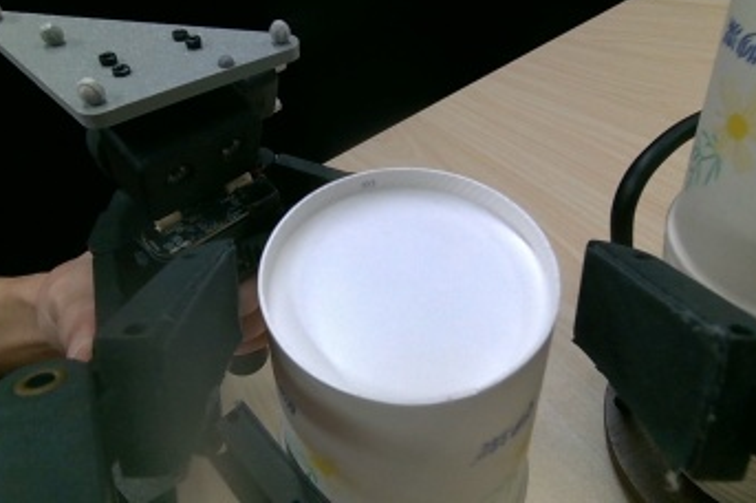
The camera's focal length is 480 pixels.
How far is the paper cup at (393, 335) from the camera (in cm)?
7.6
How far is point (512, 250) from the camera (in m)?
0.088
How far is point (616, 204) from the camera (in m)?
0.143
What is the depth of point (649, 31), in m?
0.456
